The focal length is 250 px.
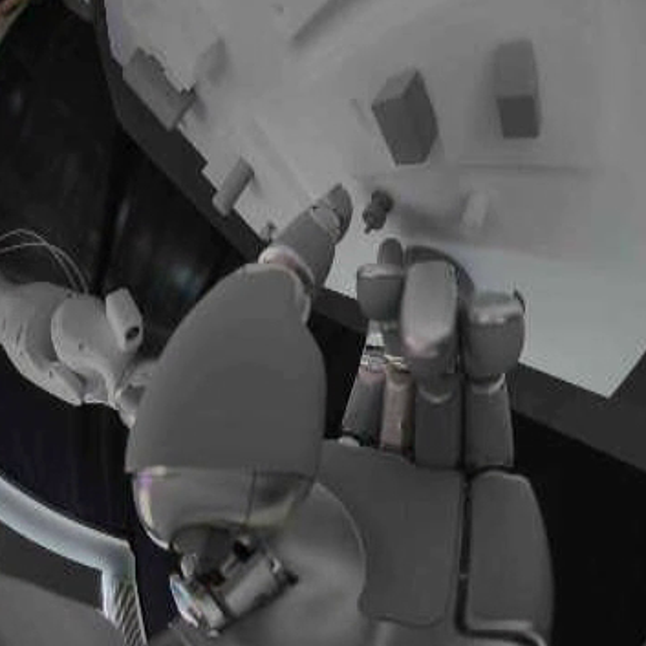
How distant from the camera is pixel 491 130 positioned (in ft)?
0.187

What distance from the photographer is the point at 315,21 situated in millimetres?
67

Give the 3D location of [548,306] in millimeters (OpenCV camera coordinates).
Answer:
(123, -5, 103)

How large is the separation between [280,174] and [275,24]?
3.46 inches

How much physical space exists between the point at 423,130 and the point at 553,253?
2.94 inches

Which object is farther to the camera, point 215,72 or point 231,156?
point 231,156

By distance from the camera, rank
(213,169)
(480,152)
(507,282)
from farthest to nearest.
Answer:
(213,169), (507,282), (480,152)

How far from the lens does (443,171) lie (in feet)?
0.292

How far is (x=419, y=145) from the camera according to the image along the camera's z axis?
64 millimetres

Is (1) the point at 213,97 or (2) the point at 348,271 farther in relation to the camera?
(2) the point at 348,271

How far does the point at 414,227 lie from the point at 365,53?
85 mm

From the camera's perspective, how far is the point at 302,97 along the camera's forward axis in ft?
0.325

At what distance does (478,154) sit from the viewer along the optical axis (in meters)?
0.067

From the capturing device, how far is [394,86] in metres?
0.060

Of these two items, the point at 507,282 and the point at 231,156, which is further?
the point at 231,156

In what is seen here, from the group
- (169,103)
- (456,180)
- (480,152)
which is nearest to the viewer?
(480,152)

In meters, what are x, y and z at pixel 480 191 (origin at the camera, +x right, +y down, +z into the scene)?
(0.064, -0.042, 0.084)

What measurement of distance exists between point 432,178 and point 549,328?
4.16 inches

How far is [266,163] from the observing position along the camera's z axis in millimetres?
154

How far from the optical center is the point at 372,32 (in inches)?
2.34

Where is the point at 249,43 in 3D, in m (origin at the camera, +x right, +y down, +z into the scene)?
(-0.037, -0.108, 0.089)

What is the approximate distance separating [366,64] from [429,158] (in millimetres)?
36

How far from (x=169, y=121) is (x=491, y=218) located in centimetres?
21.9
